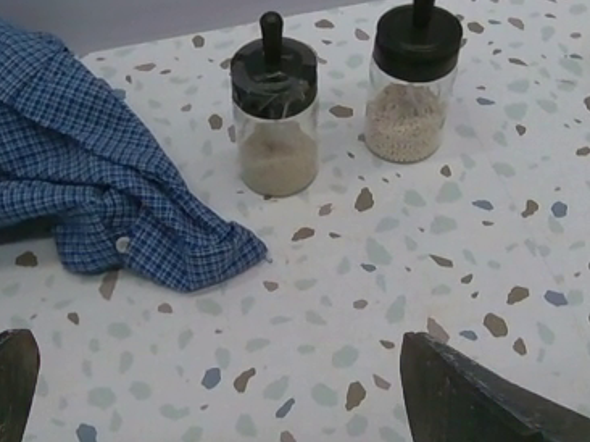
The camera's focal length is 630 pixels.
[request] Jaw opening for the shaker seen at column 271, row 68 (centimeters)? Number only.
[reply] 5.8
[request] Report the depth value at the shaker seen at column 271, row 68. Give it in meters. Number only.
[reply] 0.433
